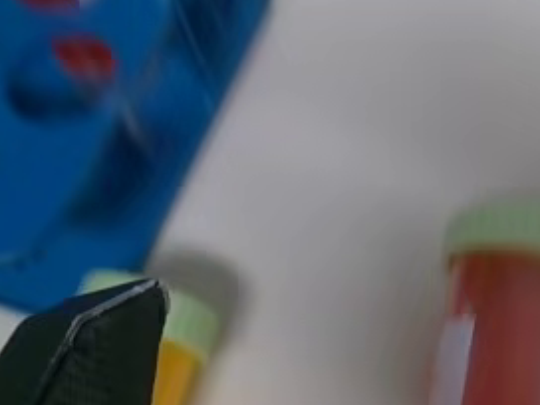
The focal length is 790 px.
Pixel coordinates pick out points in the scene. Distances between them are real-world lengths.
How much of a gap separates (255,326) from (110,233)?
0.144 feet

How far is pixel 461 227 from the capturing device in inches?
6.84

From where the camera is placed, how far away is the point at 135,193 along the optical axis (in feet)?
0.698

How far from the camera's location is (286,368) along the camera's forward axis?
0.199 meters

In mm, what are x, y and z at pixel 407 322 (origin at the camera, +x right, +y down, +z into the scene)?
(35, 31, 198)

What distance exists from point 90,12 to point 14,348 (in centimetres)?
13.7

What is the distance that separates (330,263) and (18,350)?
0.139 metres

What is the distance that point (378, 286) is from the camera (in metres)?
0.204

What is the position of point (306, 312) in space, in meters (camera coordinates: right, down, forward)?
(0.010, 0.029, 0.205)

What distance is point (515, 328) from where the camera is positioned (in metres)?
0.162

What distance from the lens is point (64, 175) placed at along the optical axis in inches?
7.35

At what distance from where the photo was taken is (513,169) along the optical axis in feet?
0.694

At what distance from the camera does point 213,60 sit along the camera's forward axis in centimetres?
22.7

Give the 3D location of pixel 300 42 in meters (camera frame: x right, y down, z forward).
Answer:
(0.010, -0.048, 0.244)

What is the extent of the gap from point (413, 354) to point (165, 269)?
0.232 ft

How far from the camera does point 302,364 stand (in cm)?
19.9
